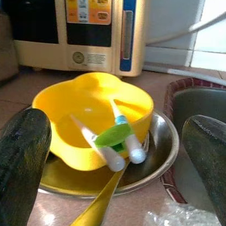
camera to the green-and-white utensil at [114, 141] distance pls
Answer in centimetres. Digits only. 15.3
farther from camera: the point at [36, 57] than the steel dish at [160, 154]? (Y/N) Y.
Not the pixel distance, the real one: how far is the steel dish at [160, 154] from the point at [12, 138] in centimetres? Digits only. 16.0
Judge whether the yellow bowl at [95, 114] lies more than 60 cm away from the camera. (Y/N) N.
Camera-to-point at [104, 208] range in centimetres? Digits only. 12.6
